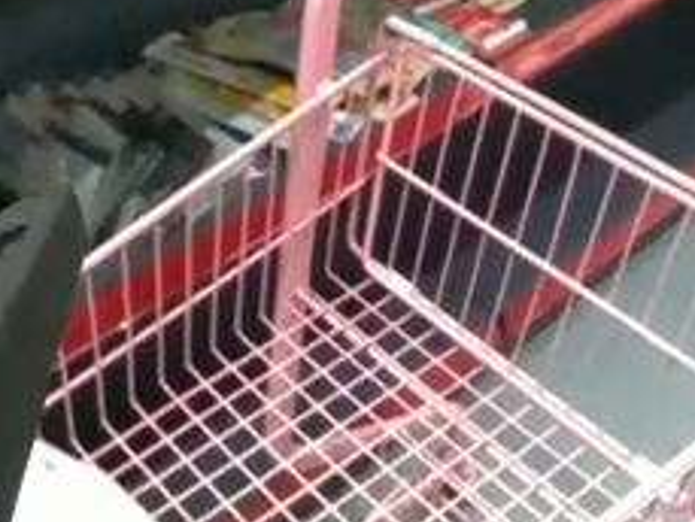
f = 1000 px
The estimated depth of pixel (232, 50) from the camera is 110 cm.
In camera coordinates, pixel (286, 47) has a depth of 110 cm.
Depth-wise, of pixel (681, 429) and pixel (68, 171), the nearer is pixel (68, 171).
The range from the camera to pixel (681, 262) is 156 cm.
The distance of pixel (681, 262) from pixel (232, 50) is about 84 cm.
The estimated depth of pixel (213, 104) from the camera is 103 cm.
